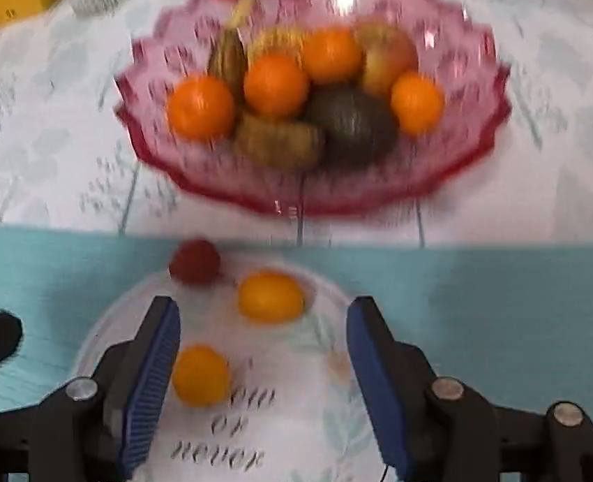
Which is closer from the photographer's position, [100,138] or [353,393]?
[353,393]

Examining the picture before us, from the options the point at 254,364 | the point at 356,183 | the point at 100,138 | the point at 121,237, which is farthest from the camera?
the point at 100,138

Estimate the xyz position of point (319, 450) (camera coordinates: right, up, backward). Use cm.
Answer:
(1.4, -11.6, -21.5)

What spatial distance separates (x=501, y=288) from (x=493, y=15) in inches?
12.74

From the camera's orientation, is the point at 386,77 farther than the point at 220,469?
Yes

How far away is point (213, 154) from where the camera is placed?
0.917 feet

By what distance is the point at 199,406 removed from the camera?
0.216m

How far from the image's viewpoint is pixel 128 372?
8.3cm

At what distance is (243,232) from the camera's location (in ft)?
0.929

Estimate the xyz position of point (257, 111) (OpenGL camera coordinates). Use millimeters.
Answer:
(-26, 85, -272)

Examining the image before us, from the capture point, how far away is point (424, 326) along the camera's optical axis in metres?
0.245

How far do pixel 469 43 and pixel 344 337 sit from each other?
0.231 metres

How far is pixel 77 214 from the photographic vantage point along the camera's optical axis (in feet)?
0.980

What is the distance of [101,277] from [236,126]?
0.459 feet

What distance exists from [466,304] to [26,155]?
386 mm

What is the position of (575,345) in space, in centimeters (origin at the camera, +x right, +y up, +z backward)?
(18.0, -7.2, -22.8)

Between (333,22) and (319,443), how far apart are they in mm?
335

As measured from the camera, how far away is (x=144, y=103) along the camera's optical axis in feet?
0.890

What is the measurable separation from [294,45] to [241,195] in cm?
13.8

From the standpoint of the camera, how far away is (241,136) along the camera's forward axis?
0.271 metres

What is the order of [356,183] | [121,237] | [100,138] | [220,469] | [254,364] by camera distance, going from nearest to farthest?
1. [220,469]
2. [254,364]
3. [356,183]
4. [121,237]
5. [100,138]

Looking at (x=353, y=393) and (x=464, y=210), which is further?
(x=464, y=210)

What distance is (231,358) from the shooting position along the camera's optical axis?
244 millimetres
